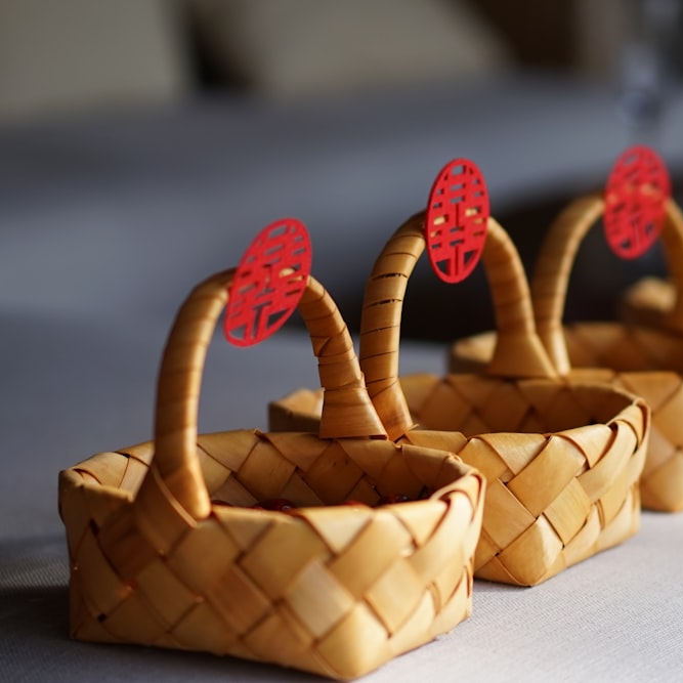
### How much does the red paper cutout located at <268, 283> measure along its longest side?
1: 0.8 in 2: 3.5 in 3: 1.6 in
3: 1.6 in

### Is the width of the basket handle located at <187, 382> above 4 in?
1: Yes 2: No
2: No

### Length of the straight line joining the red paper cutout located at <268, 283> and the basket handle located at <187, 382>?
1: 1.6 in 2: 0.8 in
1: 1.6 in

